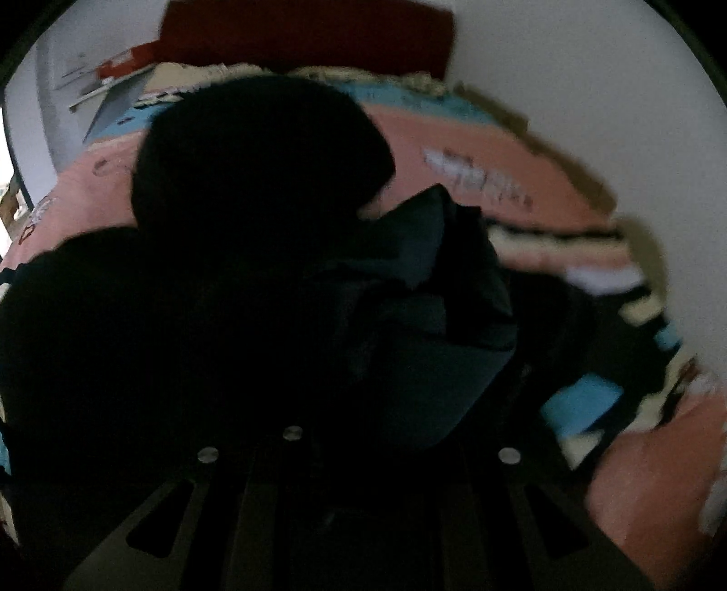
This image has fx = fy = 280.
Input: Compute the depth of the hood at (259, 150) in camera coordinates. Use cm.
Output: 24.7 cm
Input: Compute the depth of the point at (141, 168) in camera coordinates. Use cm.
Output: 19.9 cm
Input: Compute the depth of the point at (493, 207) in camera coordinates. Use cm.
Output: 44.0 cm
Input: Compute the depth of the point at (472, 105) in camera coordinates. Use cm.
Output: 85.0 cm
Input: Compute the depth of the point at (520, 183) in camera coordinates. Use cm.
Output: 54.2 cm
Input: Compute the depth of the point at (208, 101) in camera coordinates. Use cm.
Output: 20.1 cm
